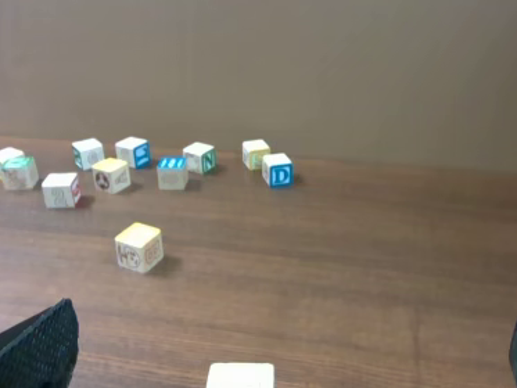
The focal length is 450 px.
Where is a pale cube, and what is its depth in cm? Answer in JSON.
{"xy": [137, 241], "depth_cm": 39.3}
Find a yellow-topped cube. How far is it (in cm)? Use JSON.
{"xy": [110, 168], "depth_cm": 52.3}
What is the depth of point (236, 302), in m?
0.371
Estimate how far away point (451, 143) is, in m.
0.613
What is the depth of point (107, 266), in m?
0.406
